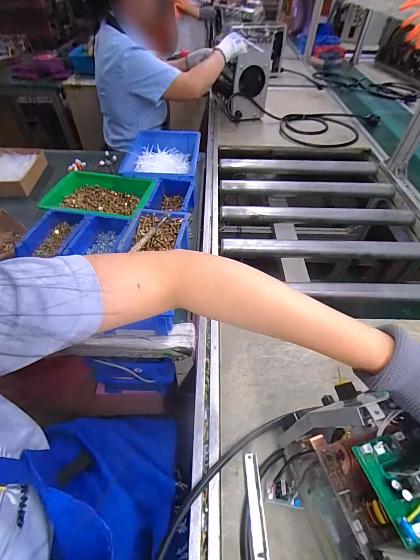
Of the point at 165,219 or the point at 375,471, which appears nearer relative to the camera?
the point at 375,471

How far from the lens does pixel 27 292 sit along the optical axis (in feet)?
0.738

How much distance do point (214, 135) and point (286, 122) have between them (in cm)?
35.6

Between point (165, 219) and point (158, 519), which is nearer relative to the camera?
point (158, 519)

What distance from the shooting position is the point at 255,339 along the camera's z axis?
531mm

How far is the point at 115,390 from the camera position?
2.476 ft

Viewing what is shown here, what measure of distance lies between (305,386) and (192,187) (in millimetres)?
549

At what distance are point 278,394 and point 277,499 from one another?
141mm

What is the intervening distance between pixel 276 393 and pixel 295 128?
1212mm

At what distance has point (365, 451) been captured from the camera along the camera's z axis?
0.817 ft

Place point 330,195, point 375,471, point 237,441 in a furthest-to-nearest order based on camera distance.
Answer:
point 330,195 > point 237,441 > point 375,471

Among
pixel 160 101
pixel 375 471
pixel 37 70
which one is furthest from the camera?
pixel 37 70

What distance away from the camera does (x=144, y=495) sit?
46.1 centimetres

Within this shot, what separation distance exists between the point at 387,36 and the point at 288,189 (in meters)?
1.876

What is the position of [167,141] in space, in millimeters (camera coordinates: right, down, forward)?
(-145, -474, 948)

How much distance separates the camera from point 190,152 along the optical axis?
946mm

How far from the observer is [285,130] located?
1250 mm

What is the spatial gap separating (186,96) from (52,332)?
3.569 feet

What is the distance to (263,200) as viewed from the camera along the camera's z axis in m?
0.962

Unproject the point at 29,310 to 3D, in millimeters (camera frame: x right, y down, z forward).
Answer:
(-149, 25, 227)

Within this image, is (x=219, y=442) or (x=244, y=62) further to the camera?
(x=244, y=62)

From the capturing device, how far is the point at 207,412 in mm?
456

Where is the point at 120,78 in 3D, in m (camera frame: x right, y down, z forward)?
(-0.330, -0.747, 1.021)
